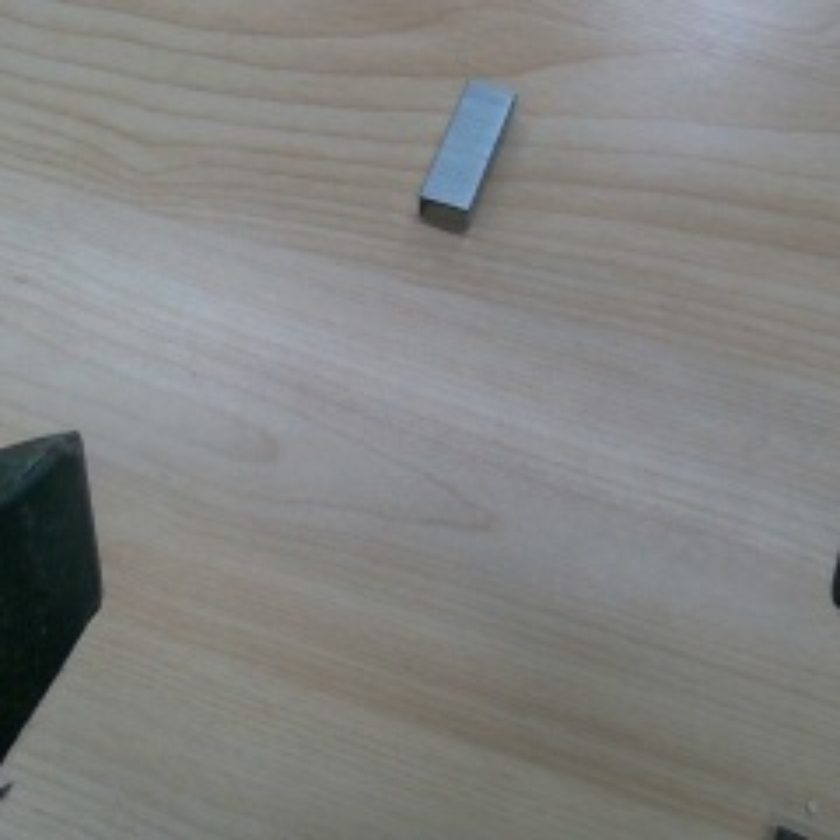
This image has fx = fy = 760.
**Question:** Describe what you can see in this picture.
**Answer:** A small grey rectangular block lies on a light surface with a wood grain, towards the top of the view. A dark gripper finger comes in from the left edge, and a sliver of another dark part shows at the right edge. A bit of something dark is also visible in the bottom right corner.

**Question:** The small grey metal staple block located at (470, 155) width?
**Answer:** 0.013 m

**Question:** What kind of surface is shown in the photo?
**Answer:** It is a light brown surface with a wood-grain pattern.

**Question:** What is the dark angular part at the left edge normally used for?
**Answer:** Gripping and holding objects.

